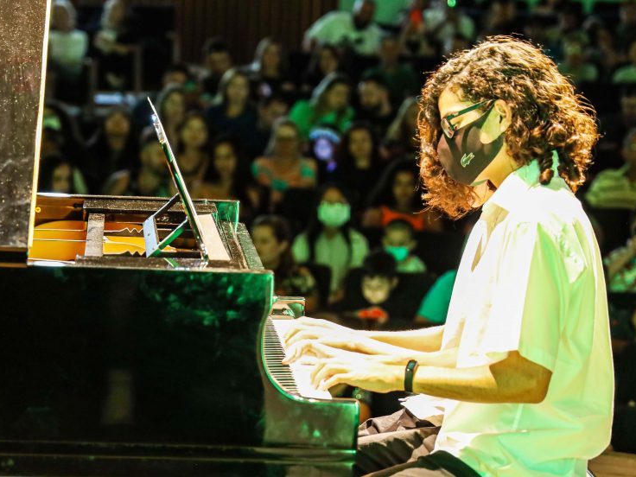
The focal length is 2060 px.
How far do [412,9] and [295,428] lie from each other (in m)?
14.9

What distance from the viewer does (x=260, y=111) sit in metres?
15.2

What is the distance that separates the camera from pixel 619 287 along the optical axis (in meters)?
11.4

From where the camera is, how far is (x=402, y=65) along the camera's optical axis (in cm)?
1643

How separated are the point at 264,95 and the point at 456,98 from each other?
11.3m

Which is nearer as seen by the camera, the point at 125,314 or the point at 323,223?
the point at 125,314

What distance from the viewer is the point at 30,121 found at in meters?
4.37

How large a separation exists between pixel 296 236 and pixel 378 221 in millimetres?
798

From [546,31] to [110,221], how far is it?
12.6 meters

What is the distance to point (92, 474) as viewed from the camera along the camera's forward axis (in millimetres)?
4159

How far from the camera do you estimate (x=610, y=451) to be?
8.39 metres

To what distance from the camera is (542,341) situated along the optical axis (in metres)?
4.01

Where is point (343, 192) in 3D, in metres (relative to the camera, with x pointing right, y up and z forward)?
(0.15, 0.27, 12.20)

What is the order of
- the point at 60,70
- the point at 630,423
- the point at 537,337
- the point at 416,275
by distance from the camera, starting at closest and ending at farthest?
the point at 537,337 < the point at 630,423 < the point at 416,275 < the point at 60,70

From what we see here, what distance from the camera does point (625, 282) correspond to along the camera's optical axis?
11386mm

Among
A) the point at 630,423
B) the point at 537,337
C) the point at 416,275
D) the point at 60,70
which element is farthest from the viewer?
the point at 60,70

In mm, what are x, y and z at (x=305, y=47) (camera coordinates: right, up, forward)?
(-111, 1694, 18312)

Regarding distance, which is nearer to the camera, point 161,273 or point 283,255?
point 161,273

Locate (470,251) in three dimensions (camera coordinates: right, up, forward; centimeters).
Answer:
(36, -3, 484)

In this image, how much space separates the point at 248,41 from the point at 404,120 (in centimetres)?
785

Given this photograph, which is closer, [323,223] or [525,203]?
[525,203]

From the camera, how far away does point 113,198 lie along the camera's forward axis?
615 cm

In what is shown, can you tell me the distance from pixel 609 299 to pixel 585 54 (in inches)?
262
